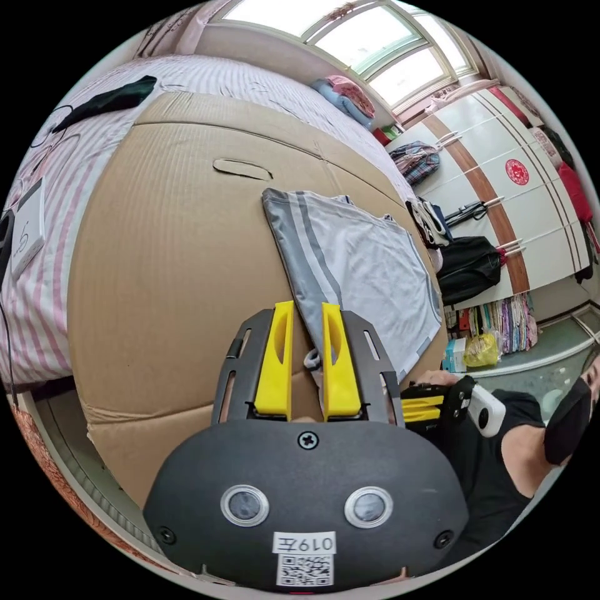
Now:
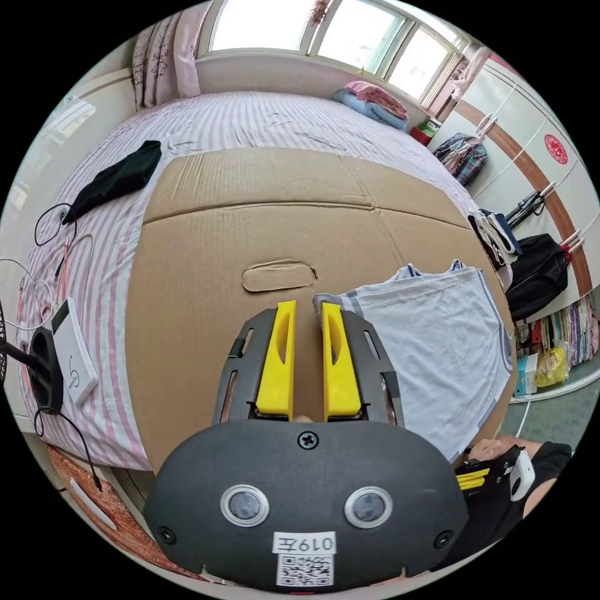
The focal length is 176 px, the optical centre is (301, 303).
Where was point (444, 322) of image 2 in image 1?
[375, 244]
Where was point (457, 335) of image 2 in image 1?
[386, 260]
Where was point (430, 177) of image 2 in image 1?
[378, 164]
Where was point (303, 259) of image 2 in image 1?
[263, 165]
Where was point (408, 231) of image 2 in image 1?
[348, 182]
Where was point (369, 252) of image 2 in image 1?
[315, 180]
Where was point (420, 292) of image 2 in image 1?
[354, 216]
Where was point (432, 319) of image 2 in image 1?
[364, 237]
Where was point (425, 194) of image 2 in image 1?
[369, 170]
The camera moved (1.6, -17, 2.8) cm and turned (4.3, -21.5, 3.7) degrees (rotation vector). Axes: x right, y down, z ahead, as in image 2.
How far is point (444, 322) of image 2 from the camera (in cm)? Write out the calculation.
Match in image 1: (375, 244)
Lens distortion: too large to triangulate
Estimated depth ~ 28.7 cm
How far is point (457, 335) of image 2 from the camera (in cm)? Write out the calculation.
Match in image 1: (386, 260)
Lens distortion: too large to triangulate
Estimated depth ~ 28.7 cm
